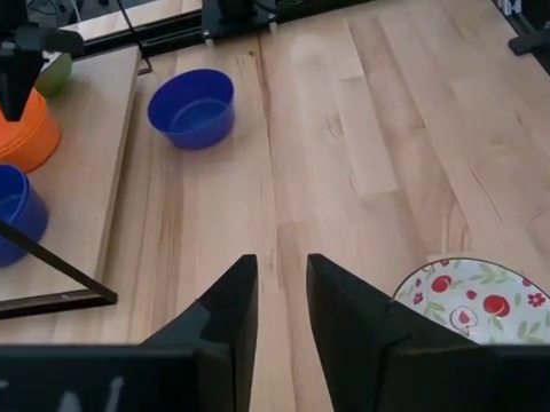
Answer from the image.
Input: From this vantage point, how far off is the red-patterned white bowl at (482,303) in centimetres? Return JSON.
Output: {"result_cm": 31.1}
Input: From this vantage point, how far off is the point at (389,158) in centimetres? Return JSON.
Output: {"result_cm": 43.4}
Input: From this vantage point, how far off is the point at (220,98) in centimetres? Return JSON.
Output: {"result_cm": 52.3}
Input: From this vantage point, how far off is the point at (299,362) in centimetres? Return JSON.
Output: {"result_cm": 33.2}
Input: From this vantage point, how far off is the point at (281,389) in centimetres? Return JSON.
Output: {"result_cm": 32.2}
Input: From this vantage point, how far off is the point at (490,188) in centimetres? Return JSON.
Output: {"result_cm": 39.3}
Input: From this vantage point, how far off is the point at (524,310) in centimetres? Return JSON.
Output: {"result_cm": 28.7}
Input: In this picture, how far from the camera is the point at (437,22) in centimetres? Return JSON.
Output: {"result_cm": 54.7}
